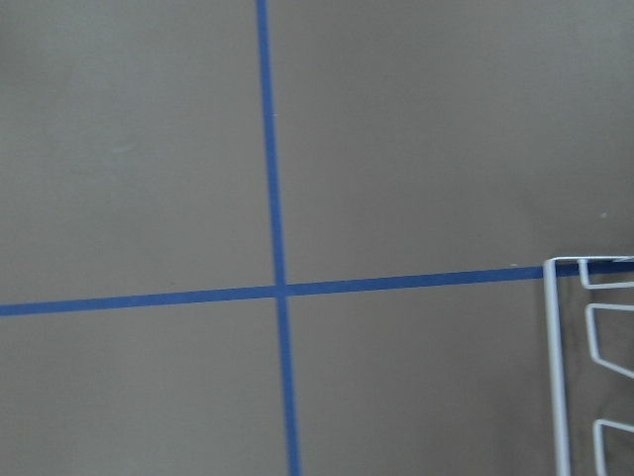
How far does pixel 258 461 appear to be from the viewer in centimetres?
36.6

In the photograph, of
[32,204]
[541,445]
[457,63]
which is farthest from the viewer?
[32,204]

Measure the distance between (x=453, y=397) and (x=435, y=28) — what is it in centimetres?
29.3

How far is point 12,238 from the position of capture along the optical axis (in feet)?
1.338

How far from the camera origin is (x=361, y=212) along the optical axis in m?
0.370

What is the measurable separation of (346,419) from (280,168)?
0.208 metres

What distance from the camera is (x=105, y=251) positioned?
0.395 meters

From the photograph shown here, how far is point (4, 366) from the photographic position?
40.0 centimetres

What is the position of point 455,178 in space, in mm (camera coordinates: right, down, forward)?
(109, -48, 362)

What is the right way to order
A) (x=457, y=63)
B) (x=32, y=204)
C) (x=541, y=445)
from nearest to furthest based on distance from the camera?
(x=541, y=445)
(x=457, y=63)
(x=32, y=204)

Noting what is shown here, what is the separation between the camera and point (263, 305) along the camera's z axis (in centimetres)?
37.4

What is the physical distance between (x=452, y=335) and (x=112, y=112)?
34.3 centimetres

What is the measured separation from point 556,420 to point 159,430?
30.9cm

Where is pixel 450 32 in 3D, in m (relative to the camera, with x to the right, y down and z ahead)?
(0.108, -0.168, 0.371)

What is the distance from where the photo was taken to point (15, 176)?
0.412 meters

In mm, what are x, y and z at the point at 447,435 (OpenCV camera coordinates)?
(99, 149, 349)

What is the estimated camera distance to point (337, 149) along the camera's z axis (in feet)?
1.234

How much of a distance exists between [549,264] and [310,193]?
0.628 ft

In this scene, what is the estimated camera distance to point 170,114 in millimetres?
397

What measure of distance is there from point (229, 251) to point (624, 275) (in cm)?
30.4

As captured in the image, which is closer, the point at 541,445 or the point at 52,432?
the point at 541,445
